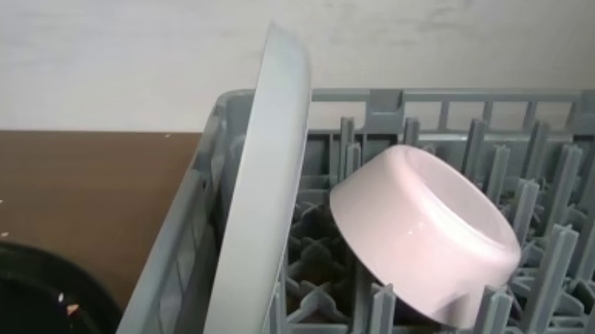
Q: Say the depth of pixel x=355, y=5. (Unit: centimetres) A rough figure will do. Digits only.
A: 57
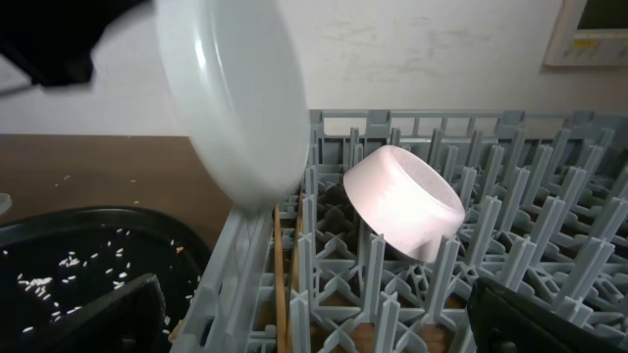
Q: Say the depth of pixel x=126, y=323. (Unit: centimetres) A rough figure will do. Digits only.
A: 8
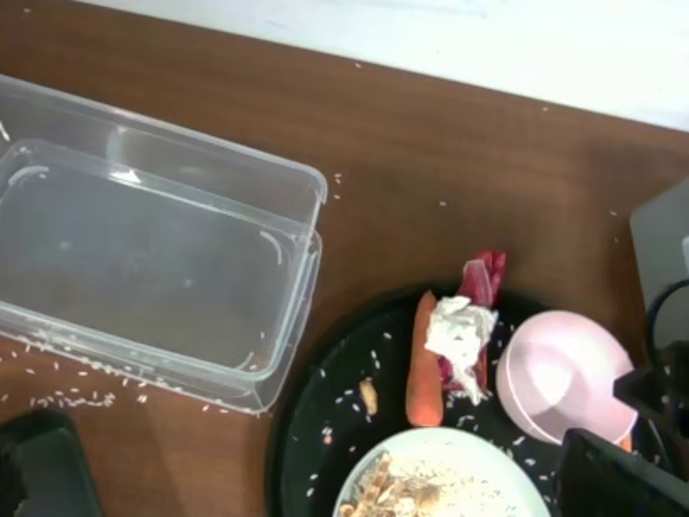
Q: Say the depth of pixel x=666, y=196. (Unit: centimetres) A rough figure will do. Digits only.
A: 60
